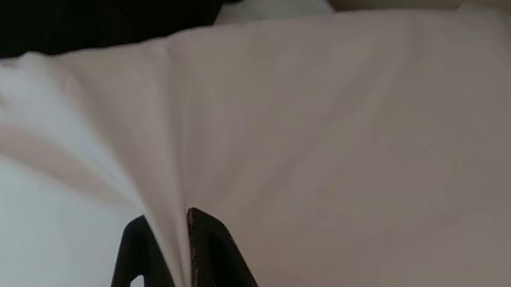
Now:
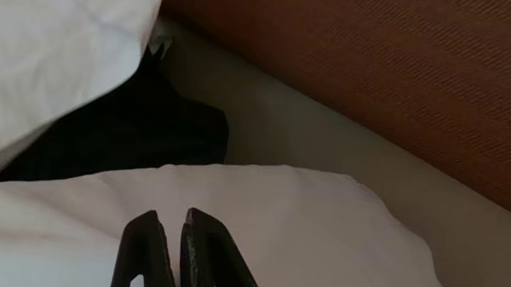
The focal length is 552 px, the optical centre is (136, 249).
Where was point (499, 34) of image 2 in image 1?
out of view
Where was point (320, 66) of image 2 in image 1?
out of view
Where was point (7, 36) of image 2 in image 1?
out of view
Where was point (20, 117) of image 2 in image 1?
out of view
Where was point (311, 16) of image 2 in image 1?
out of view
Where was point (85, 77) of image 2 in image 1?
out of view
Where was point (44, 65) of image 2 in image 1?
out of view
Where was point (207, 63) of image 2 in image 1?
out of view
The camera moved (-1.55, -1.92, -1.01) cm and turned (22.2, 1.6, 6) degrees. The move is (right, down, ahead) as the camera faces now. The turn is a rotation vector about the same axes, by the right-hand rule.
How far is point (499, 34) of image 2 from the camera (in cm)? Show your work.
In image 1: out of view, so can't triangulate
Depth: about 32.8 cm
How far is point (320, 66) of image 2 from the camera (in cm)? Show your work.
In image 1: out of view, so can't triangulate
Depth: about 48.5 cm
